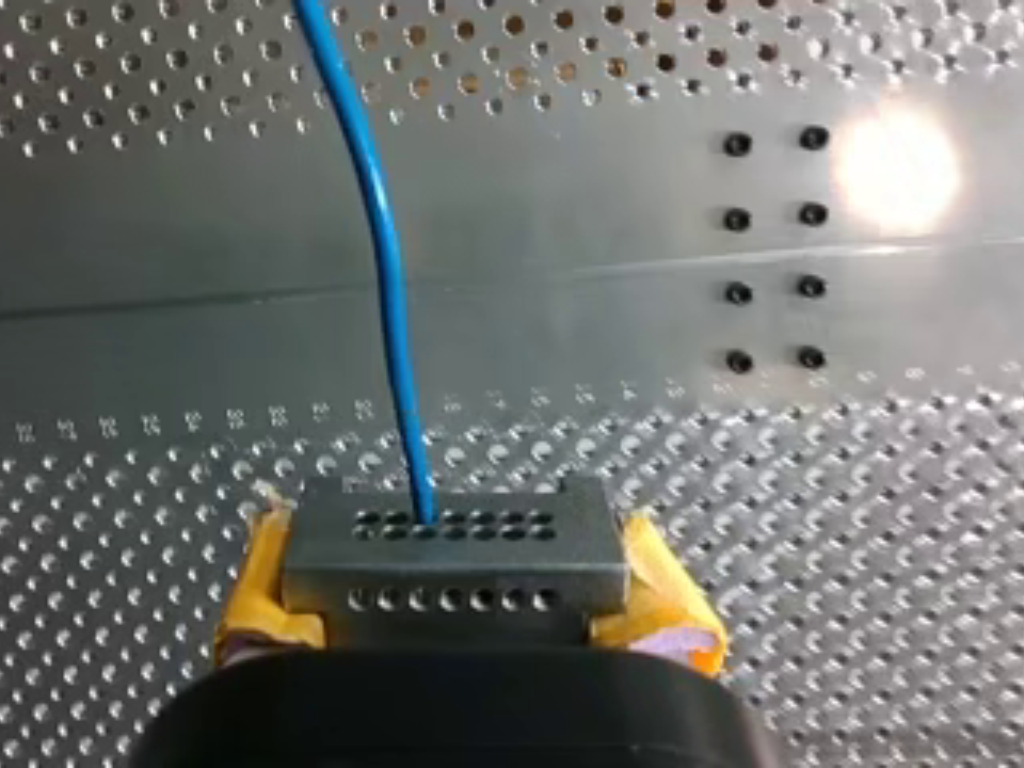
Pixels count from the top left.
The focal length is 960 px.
the bright glare located at x=894, y=168 how wide
a. 1.0 in
b. 2.2 in
b.
Looking at this photo, what's the depth of the bright glare located at x=894, y=168?
a. 7.3 in
b. 15.5 in
c. 3.5 in
d. 32.9 in
b.
